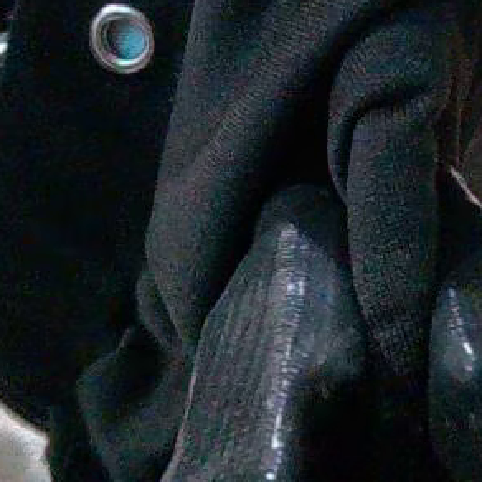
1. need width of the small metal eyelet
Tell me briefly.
A gripper closing on the small metal eyelet needs an opening of about 0.4 in.
